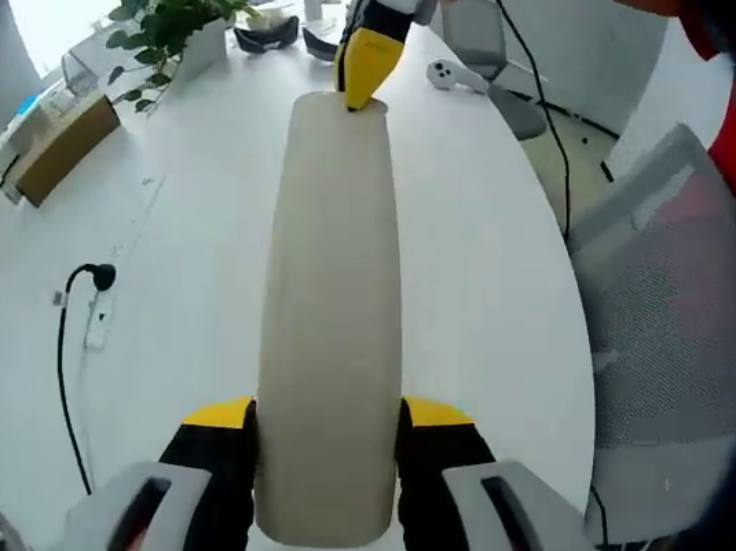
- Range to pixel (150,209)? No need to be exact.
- About 31 cm
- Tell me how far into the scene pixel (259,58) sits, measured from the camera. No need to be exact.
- About 54 cm
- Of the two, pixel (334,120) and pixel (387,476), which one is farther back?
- Pixel (334,120)
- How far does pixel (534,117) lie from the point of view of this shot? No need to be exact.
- About 112 cm
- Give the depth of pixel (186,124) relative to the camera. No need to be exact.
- About 41 cm
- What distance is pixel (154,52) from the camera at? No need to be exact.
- About 36 cm
